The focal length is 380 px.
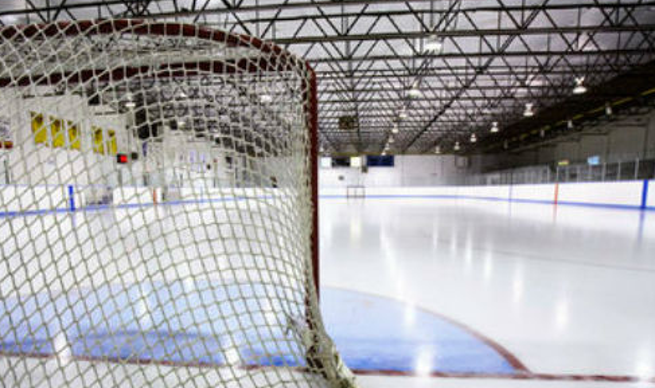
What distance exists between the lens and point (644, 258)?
4.54 metres

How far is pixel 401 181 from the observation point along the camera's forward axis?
35038 mm

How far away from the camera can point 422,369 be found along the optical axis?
6.14ft

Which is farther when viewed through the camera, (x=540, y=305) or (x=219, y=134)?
(x=540, y=305)

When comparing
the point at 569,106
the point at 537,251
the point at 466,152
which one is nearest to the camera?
the point at 537,251

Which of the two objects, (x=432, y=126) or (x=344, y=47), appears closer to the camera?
(x=344, y=47)

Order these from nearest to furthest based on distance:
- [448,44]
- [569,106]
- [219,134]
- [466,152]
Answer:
[219,134], [448,44], [569,106], [466,152]

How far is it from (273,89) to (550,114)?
77.4 ft

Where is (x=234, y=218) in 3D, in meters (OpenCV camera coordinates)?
(-1.85, 0.50, 7.72)

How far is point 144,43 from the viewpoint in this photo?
1743 mm

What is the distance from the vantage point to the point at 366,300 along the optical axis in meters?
3.04

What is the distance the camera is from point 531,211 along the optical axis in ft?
44.3

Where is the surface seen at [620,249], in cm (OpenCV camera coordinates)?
(421, 79, 521)

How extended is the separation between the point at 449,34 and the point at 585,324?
28.5ft

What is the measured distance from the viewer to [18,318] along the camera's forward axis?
265 centimetres

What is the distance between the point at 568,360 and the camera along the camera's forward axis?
6.46ft

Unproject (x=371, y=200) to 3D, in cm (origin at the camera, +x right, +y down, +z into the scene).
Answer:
(310, 50, 2602)

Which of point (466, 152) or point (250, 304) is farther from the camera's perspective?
point (466, 152)

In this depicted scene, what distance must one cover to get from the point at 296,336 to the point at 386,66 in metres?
15.4

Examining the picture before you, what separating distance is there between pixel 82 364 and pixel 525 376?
2.23m

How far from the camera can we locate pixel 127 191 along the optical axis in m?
2.17

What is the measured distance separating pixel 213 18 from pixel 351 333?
11.5m

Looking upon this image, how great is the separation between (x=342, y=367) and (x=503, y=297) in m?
1.99
